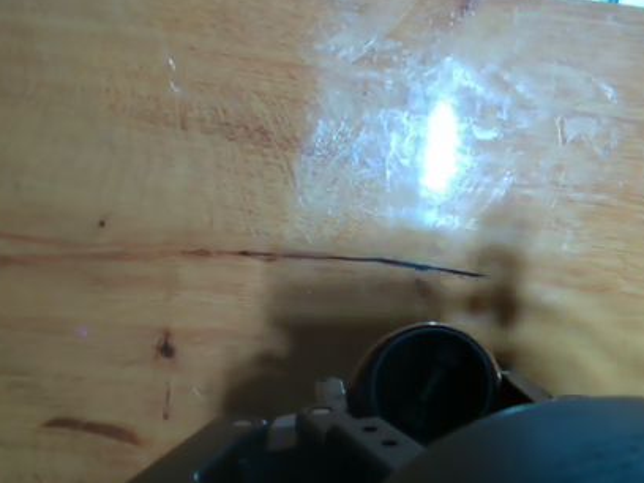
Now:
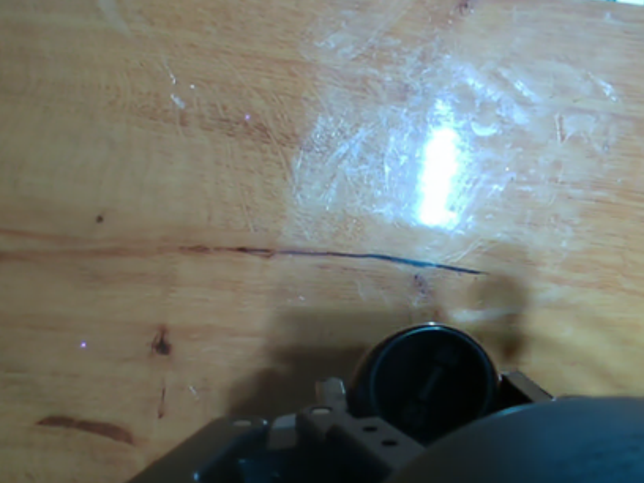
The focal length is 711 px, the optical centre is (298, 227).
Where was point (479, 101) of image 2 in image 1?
[479, 104]
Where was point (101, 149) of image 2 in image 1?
[102, 153]
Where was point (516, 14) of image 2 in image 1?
[518, 17]
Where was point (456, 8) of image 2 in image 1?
[457, 10]
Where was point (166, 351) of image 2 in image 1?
[170, 354]
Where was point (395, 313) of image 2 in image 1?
[396, 315]
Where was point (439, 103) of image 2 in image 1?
[440, 106]
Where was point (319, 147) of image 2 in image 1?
[320, 151]
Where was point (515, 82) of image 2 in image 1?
[516, 85]
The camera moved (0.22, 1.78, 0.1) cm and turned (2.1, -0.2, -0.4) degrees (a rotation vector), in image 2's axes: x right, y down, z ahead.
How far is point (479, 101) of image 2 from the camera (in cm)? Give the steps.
In image 1: (479, 104)
Lens distortion: small
With the camera's turn undone = (479, 104) rotated by (-2.1, 0.2, 0.4) degrees = (481, 132)
Disparity in y = 132 - 101 = 31 px
Pixels from centre = 132 - 227 = -95 px
Depth = (focal length · move down - pixels from centre · move ahead) / disparity = (711 · 1.78 - (-95) · 0.1) / 31 = (1265.58 - (-9.5)) / 31 = 1275.08 / 31 = 41.1 cm
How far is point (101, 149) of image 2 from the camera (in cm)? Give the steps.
In image 1: (102, 153)
Lens distortion: small
With the camera's turn undone = (102, 153) rotated by (-2.1, 0.2, 0.4) degrees = (106, 178)
Disparity in y = 178 - 149 = 29 px
Pixels from centre = 178 - 227 = -49 px
Depth = (focal length · move down - pixels from centre · move ahead) / disparity = (711 · 1.78 - (-49) · 0.1) / 29 = (1265.58 - (-4.9)) / 29 = 1270.48 / 29 = 43.8 cm
